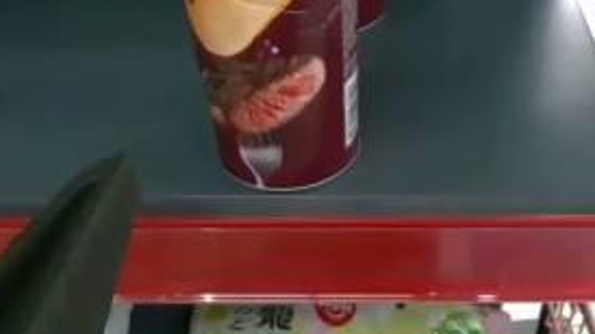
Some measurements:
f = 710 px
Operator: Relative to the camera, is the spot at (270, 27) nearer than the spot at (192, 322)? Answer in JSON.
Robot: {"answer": true}
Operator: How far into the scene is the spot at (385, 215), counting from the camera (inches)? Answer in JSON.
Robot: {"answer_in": 12.0}
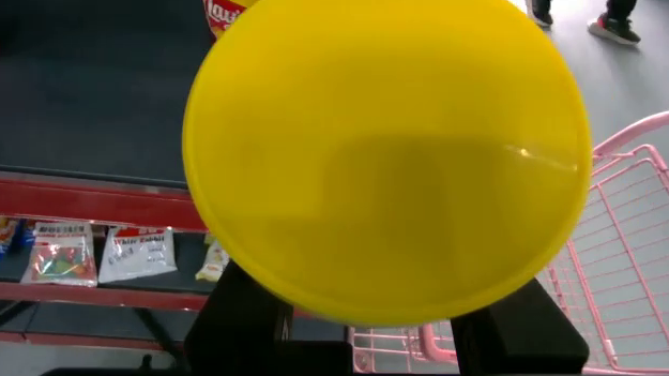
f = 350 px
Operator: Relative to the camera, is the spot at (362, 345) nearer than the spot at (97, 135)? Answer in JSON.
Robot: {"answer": false}
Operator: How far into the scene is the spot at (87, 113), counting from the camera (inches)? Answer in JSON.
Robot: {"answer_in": 13.5}
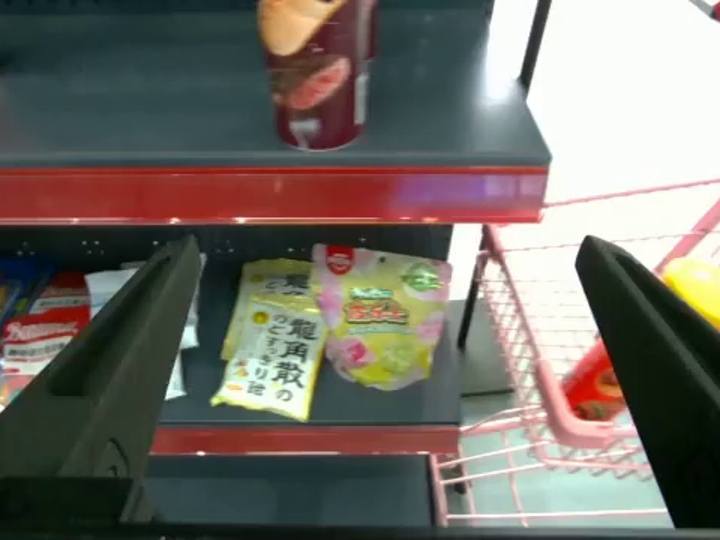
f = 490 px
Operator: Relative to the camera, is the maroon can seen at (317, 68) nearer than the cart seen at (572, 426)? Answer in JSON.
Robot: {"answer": true}
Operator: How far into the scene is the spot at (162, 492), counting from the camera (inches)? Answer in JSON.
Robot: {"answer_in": 38.0}
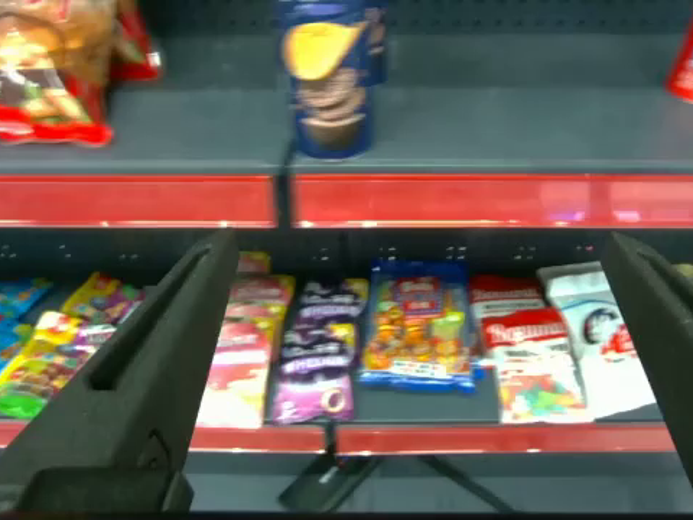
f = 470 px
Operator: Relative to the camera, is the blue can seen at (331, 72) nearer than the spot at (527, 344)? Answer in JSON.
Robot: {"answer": true}
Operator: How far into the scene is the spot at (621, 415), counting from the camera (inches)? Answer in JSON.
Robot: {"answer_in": 24.6}
